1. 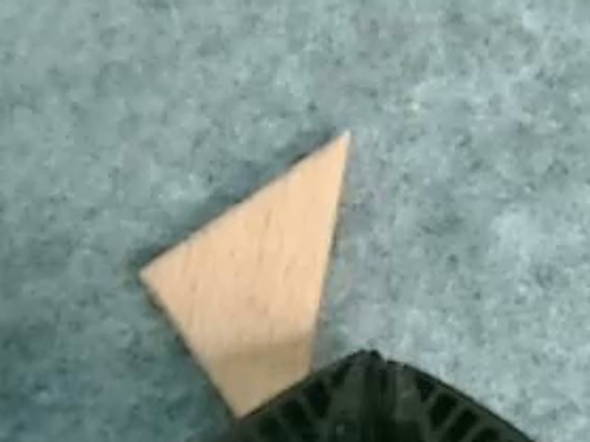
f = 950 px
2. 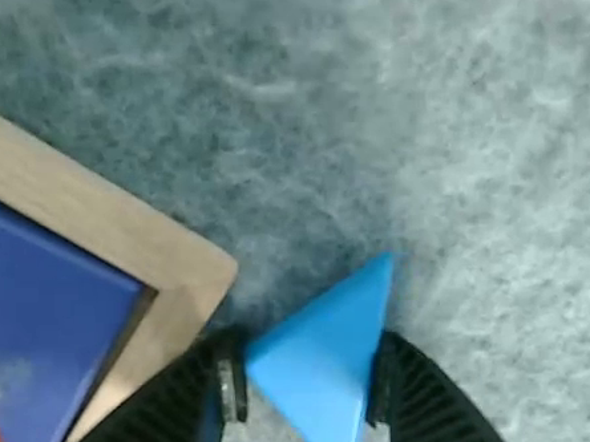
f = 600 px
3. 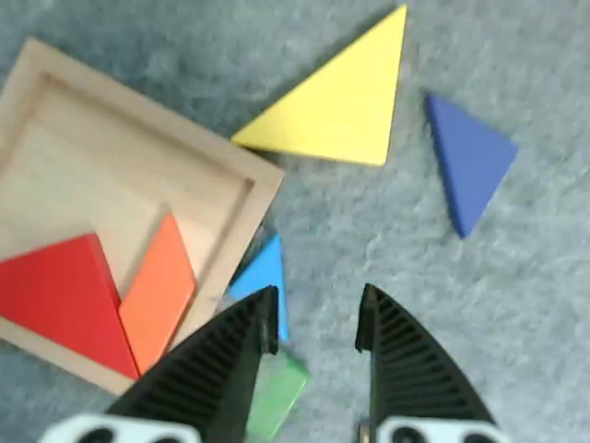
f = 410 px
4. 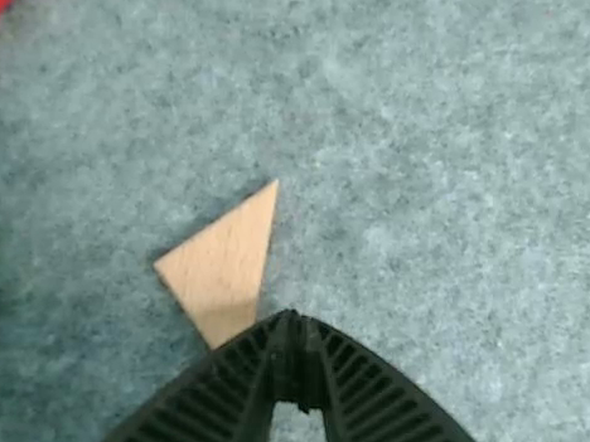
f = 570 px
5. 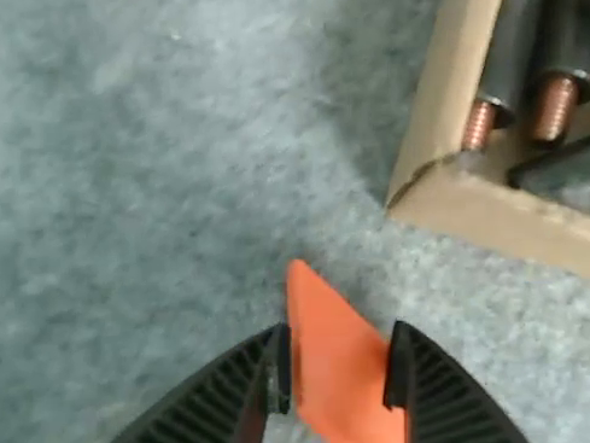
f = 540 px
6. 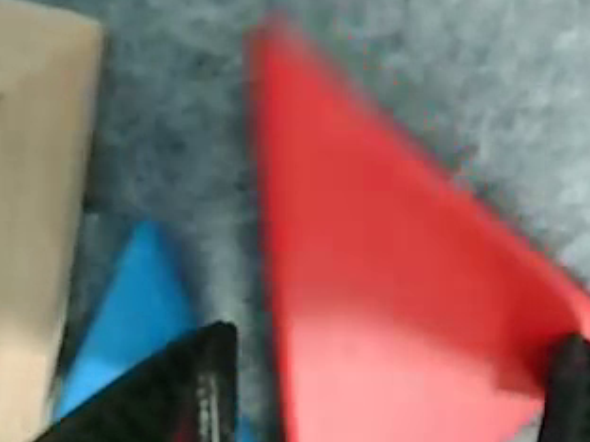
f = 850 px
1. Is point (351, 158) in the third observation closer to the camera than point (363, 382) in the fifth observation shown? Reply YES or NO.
NO
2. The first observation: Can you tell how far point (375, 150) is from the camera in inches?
~5.5 inches
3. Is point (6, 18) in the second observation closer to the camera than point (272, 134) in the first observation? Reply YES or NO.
YES
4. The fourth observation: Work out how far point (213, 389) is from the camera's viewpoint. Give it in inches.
~4.0 inches
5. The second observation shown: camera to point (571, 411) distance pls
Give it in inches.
~4.9 inches
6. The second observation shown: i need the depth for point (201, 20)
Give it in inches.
~4.0 inches
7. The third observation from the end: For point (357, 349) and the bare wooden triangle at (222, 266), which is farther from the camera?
the bare wooden triangle at (222, 266)
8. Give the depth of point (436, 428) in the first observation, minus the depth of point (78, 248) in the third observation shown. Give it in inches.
-2.7 inches
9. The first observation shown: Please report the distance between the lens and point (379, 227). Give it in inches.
~5.5 inches
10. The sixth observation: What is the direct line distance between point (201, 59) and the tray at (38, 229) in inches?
~1.2 inches
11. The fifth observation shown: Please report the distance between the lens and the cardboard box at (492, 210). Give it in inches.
~3.9 inches
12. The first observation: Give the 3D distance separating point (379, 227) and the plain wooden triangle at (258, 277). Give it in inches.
~0.8 inches
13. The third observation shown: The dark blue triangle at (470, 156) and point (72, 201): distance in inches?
~7.0 inches
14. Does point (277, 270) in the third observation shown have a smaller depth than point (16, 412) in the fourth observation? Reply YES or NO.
NO
